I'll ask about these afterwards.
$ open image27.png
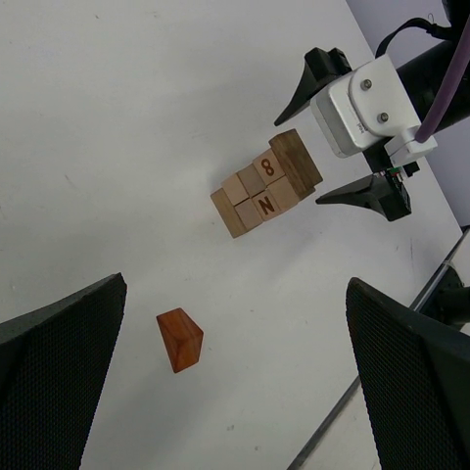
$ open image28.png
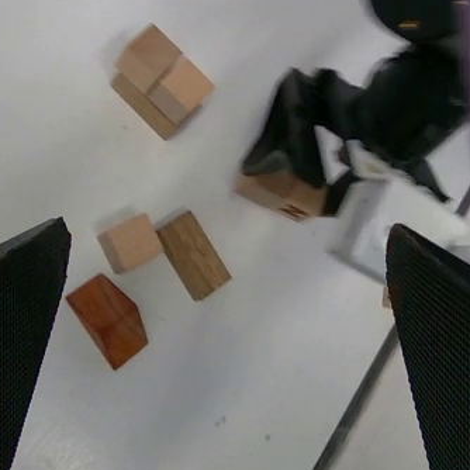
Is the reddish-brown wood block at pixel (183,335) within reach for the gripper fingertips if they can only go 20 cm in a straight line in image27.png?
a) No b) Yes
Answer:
a
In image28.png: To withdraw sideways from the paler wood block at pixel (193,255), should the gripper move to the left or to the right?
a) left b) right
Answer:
b
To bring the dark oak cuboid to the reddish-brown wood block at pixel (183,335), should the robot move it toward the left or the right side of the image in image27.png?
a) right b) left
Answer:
b
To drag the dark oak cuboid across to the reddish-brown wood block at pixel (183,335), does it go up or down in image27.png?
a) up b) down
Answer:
b
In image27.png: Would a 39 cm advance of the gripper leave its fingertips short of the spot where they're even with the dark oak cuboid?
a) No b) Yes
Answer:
a
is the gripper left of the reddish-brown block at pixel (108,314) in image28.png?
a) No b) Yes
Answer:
a
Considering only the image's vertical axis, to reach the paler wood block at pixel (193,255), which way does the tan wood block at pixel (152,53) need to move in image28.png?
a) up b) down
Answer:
b
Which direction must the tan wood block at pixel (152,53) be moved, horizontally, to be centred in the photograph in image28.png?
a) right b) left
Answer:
a
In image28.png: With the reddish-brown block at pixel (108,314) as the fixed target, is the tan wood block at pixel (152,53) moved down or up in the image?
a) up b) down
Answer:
b
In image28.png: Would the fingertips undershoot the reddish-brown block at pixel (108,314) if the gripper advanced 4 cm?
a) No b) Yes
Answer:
b
